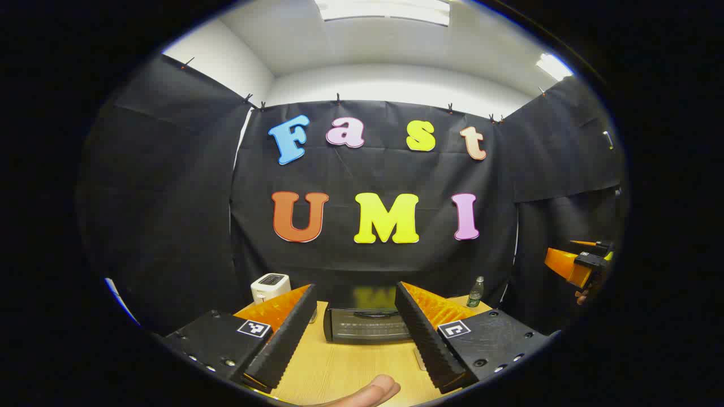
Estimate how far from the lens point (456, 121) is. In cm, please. approximately 95.2 centimetres
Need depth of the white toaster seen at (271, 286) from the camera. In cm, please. approximately 56.2 centimetres
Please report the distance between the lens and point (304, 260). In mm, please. approximately 827 millimetres
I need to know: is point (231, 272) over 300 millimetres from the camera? yes
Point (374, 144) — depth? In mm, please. approximately 943 millimetres
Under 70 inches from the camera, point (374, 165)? yes
